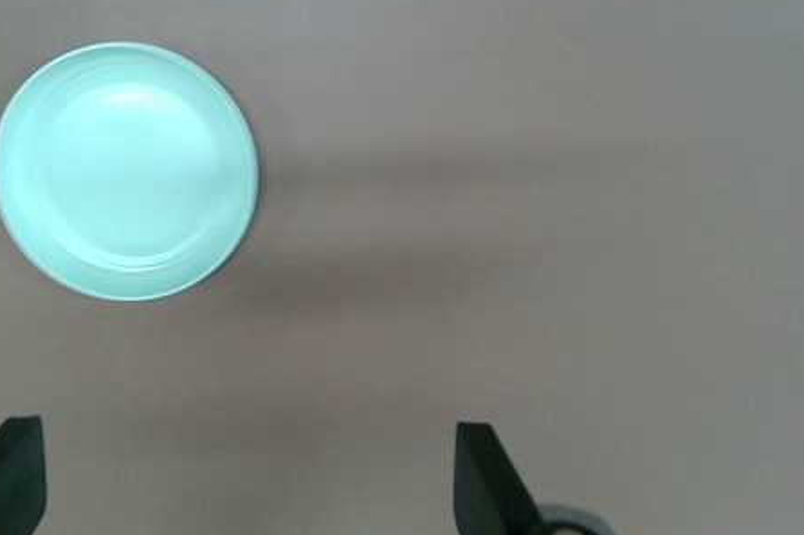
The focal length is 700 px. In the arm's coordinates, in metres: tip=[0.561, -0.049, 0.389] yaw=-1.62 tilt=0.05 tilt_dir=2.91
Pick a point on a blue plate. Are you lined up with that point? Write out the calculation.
Blue plate: at (123, 152)
Going straight down, the gripper lands at: (287, 176)
Error right in the picture ≈ -0.127 m
Error up in the picture ≈ 0.022 m
Picture right, in the arm's axes = (cos(yaw), sin(yaw)) = (cos(-1.62), sin(-1.62)) = (-0.049, -0.999)
Picture up, in the arm's axes = (-sin(yaw), cos(yaw)) = (0.999, -0.049)
Move = error right * picture right + error up * picture up = -0.127 * (-0.049, -0.999) + 0.022 * (0.999, -0.049) = (0.028, 0.126) m
Target = tip + move = (0.561, -0.049) + (0.028, 0.126) = (0.589, 0.077) m
Length of the move = sqrt(0.028^2 + 0.126^2) = 0.129 m
Lined up (within 0.02 m)? 0.129 >= 0.02, so no
